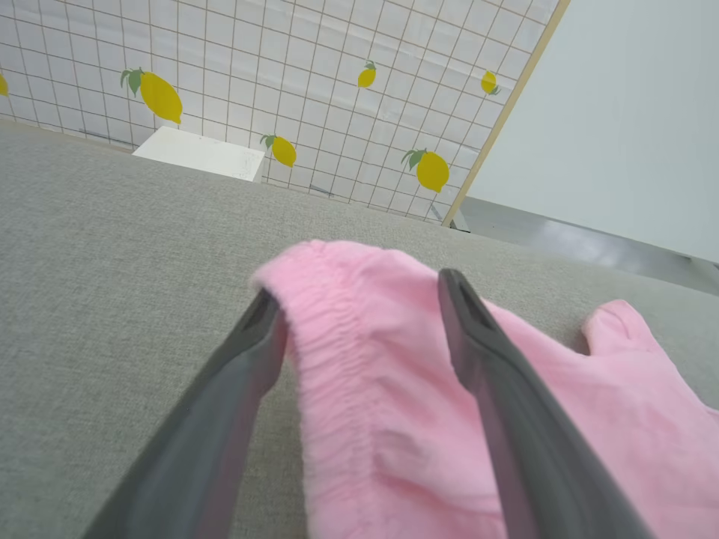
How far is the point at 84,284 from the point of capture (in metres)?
0.18

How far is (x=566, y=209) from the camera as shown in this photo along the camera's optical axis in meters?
1.06

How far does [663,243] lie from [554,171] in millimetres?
530

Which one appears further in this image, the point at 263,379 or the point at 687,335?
the point at 687,335

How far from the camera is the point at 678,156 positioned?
94.1 cm

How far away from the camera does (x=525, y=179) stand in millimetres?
979

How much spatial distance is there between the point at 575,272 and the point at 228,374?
372 millimetres

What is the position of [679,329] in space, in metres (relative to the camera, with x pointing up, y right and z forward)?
(-0.055, 0.293, 0.332)

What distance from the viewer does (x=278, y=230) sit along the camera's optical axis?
10.26 inches

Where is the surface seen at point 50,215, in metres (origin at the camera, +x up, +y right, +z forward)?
(0.032, -0.185, 0.207)

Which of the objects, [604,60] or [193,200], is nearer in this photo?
[193,200]

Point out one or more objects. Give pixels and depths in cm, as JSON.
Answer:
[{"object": "lemon-printed grid wall", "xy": [209, 59], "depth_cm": 63.7}]

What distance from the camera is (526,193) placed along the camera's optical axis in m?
1.01

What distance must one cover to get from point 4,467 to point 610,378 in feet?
0.94

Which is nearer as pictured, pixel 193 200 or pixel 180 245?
pixel 180 245

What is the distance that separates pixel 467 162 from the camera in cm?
78.7

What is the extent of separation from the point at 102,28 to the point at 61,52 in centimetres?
10.3

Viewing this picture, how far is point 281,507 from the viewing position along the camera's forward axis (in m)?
0.14
